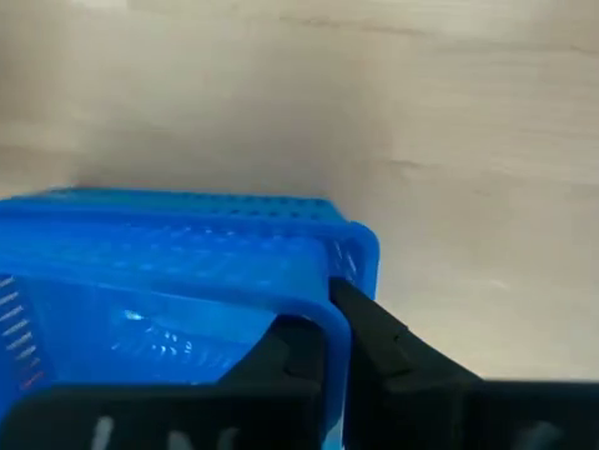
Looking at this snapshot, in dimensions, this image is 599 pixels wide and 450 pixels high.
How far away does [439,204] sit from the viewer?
0.558 ft

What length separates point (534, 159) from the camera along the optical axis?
15.8 centimetres

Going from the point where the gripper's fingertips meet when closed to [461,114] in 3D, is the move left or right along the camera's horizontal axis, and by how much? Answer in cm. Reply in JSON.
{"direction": "right", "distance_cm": 5.3}

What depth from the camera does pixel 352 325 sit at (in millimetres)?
76

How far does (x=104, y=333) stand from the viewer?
7.06 inches

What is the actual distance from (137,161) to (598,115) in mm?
185

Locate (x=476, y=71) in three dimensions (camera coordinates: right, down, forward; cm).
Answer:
(6.4, -5.6, 14.8)

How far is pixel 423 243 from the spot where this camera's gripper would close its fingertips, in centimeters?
8.3

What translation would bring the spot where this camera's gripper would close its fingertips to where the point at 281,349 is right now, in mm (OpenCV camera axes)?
(-11, 1, -45)

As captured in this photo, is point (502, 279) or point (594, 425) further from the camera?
point (502, 279)

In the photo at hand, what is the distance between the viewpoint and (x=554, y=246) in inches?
6.73

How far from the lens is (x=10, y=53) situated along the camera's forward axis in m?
0.17

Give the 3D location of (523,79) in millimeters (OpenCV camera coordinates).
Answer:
(81, -53, 147)

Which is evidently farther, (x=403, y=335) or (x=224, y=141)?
(x=224, y=141)

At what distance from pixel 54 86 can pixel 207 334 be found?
126 millimetres

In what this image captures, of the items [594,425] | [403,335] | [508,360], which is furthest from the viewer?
[508,360]

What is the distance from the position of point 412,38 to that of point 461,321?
0.13 metres

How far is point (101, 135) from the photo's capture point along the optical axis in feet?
0.58

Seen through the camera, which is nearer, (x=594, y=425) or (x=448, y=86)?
(x=594, y=425)

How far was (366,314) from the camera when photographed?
79 mm

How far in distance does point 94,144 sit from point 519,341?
0.22 meters

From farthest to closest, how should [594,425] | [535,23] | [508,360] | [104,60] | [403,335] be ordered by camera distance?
[508,360] > [104,60] > [535,23] > [403,335] > [594,425]

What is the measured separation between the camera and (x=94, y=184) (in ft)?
0.61

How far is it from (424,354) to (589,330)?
0.17m

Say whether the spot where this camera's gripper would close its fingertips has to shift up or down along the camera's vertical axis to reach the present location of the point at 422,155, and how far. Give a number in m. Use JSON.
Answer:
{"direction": "up", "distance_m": 0.046}

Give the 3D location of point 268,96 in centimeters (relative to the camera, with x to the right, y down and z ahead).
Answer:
(-1.2, -5.1, 16.1)

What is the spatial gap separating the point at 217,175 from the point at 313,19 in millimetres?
74
